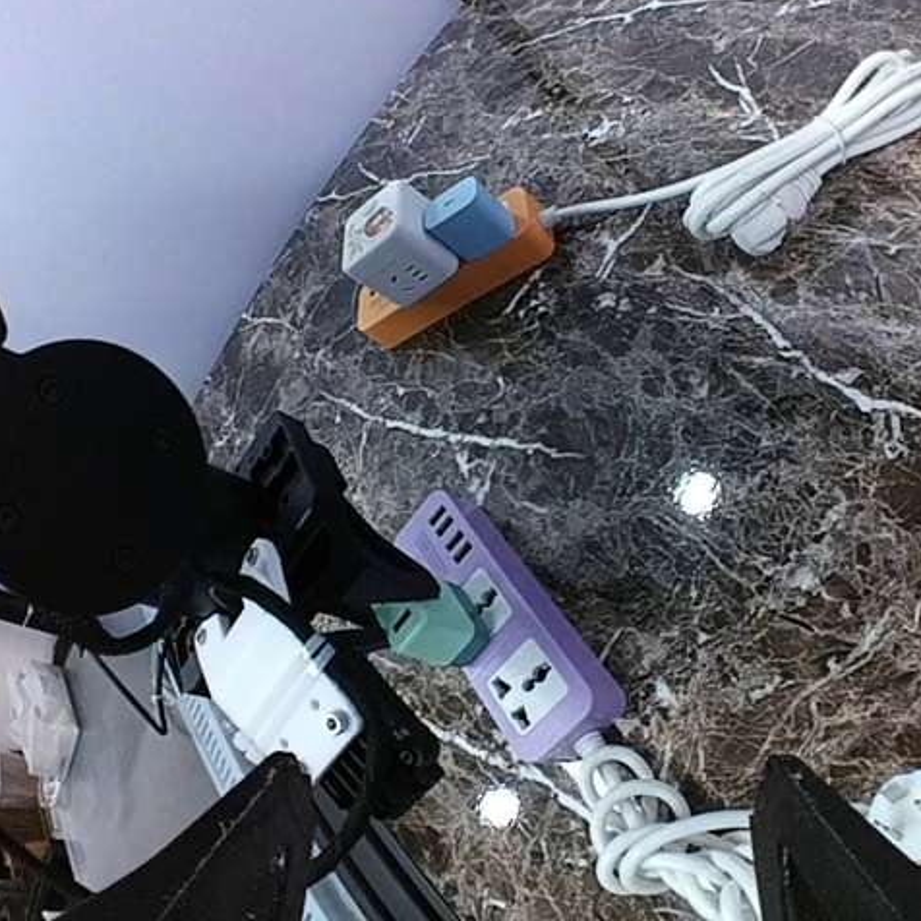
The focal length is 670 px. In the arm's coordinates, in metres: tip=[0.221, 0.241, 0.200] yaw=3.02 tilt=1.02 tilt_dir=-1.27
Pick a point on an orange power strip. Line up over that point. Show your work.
Orange power strip: at (386, 322)
Where the gripper would land: (801, 755)
Offset right in the image ~ -0.243 m
Offset up in the image ~ 0.300 m
Image right, in the arm's axes = (cos(yaw), sin(yaw)) = (cos(3.02), sin(3.02)) = (-0.993, 0.121)
Image up, in the arm's axes = (-sin(yaw), cos(yaw)) = (-0.121, -0.993)
Move = offset right * image right + offset up * image up = -0.243 * (-0.993, 0.121) + 0.300 * (-0.121, -0.993) = (0.205, -0.327) m
Target = tip + move = (0.221, 0.241) + (0.205, -0.327) = (0.426, -0.086) m
Distance to move = sqrt(0.205**2 + (-0.327)**2) = 0.386 m
Lined up already (within 0.02 m)? 0.386 >= 0.02, so no
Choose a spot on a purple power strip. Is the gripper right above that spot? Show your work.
Purple power strip: at (449, 538)
Where the gripper would land: (801, 755)
Offset right in the image ~ -0.164 m
Offset up in the image ~ 0.119 m
Image right, in the arm's axes = (cos(yaw), sin(yaw)) = (cos(3.02), sin(3.02)) = (-0.993, 0.121)
Image up, in the arm's axes = (-sin(yaw), cos(yaw)) = (-0.121, -0.993)
Move = offset right * image right + offset up * image up = -0.164 * (-0.993, 0.121) + 0.119 * (-0.121, -0.993) = (0.148, -0.138) m
Target = tip + move = (0.221, 0.241) + (0.148, -0.138) = (0.369, 0.103) m
Distance to move = sqrt(0.148**2 + (-0.138)**2) = 0.202 m
Lined up (within 0.02 m)? 0.202 >= 0.02, so no
